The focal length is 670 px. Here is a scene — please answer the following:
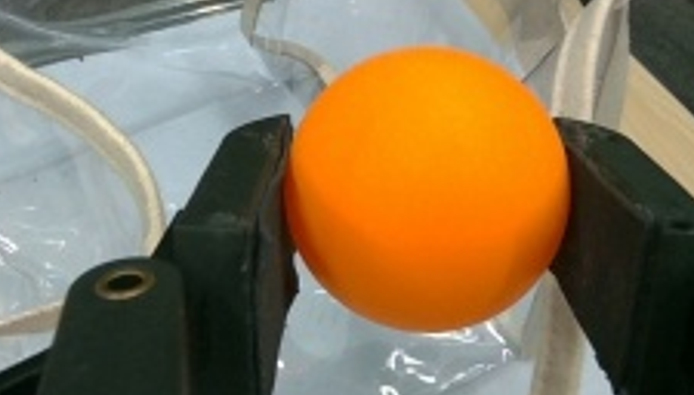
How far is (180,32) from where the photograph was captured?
1.335ft

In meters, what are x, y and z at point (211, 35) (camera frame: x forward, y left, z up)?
(0.407, 0.083, 0.100)

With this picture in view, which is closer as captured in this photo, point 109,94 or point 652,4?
point 109,94

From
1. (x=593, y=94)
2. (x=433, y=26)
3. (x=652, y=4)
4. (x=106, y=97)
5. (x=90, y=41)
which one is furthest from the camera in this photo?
(x=652, y=4)

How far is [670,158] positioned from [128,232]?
324 mm

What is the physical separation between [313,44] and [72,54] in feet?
0.46

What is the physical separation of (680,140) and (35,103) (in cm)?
39.1

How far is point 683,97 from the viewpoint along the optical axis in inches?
50.49

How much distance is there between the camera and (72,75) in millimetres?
387

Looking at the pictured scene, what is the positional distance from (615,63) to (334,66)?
0.25 m

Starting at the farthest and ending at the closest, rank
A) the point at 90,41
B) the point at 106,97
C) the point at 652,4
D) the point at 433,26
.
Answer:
the point at 652,4 > the point at 433,26 > the point at 106,97 > the point at 90,41

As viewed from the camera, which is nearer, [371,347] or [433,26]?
[371,347]

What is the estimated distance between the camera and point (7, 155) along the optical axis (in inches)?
14.14

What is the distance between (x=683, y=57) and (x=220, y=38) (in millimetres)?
1221

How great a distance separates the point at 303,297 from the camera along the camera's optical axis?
332 millimetres

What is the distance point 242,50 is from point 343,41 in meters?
0.07

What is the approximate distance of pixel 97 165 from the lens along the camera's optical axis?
361mm

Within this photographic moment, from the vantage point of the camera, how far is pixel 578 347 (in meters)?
0.14

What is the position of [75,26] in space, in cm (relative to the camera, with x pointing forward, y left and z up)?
(29.4, 12.0, 7.6)

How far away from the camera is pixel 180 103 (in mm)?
384

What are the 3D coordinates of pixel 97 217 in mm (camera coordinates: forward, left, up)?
(346, 126, -10)

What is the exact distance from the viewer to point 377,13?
438 millimetres

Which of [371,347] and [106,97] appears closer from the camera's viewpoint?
[371,347]
